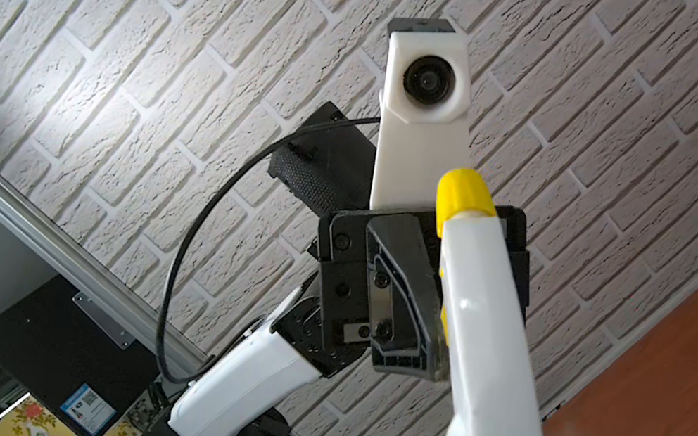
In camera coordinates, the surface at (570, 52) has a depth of 63.8cm.
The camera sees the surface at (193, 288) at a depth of 85.6cm.
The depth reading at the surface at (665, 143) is 64.3cm.
